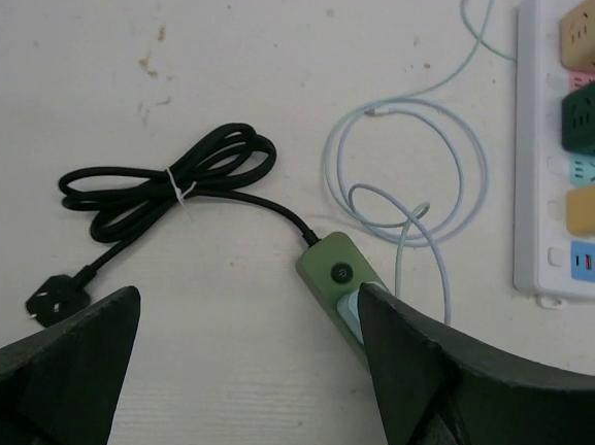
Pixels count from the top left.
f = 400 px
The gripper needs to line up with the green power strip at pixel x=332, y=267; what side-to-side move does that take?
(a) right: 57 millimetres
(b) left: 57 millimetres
a

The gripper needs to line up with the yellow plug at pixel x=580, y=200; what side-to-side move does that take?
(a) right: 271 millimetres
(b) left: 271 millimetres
a

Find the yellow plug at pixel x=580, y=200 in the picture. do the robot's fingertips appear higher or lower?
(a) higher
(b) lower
b

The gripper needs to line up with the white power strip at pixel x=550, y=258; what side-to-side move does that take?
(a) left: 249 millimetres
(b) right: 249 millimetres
b

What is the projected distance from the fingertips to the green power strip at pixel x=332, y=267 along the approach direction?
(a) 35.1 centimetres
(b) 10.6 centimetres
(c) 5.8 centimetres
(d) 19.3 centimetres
b

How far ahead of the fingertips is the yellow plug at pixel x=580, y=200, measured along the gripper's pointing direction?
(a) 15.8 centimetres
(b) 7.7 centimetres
a

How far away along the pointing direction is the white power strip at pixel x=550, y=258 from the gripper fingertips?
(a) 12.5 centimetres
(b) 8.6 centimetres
a

